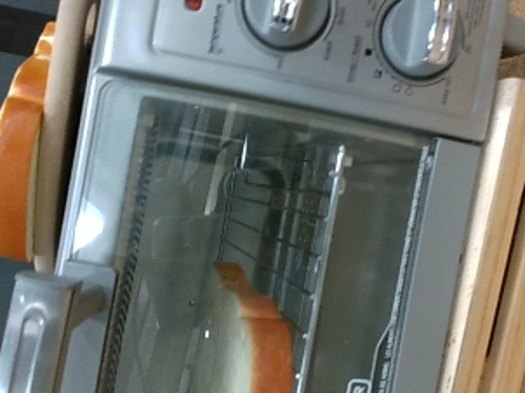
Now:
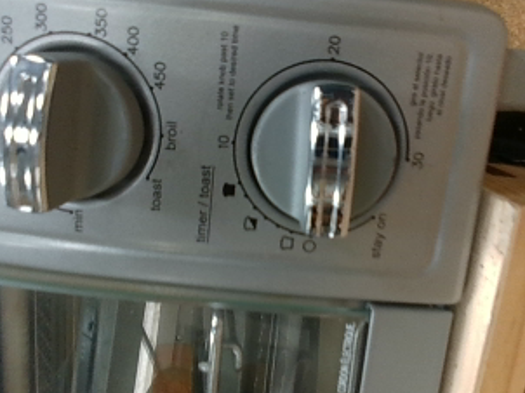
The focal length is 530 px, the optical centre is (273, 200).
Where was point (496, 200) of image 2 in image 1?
[505, 80]
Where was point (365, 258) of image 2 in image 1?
[438, 103]
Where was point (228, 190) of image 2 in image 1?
[368, 52]
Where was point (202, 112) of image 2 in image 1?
[359, 5]
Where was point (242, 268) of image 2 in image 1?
[370, 102]
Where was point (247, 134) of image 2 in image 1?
[381, 21]
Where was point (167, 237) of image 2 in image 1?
[330, 77]
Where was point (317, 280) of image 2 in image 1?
[410, 115]
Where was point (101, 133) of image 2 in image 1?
[311, 3]
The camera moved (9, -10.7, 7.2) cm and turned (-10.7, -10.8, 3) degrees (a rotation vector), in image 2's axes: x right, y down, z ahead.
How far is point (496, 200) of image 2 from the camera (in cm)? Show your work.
Same point in image 1: (505, 80)
Lens distortion: small
Corrected for the turn = (505, 80) rotated by (10.7, 10.8, -3) degrees = (648, -69)
Parallax in y = -69 - 200 = -269 px
Pixels from centre = -69 - 200 = -269 px
Depth = (focal length * move down - pixels from centre * move ahead) / parallax = (530 * (-10.7) - (-269) * 7.2) / (-269) = (-5671 - (-1936.8)) / (-269) = -3734.2 / (-269) = 13.9 cm
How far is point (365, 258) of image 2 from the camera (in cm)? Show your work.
Same point in image 1: (438, 103)
Lens distortion: small
Corrected for the turn = (438, 103) rotated by (10.7, 10.8, -3) degrees = (561, -31)
Parallax in y = -31 - 258 = -289 px
Pixels from centre = -31 - 200 = -231 px
Depth = (focal length * move down - pixels from centre * move ahead) / parallax = (530 * (-10.7) - (-231) * 7.2) / (-289) = (-5671 - (-1663.2)) / (-289) = -4007.8 / (-289) = 13.9 cm
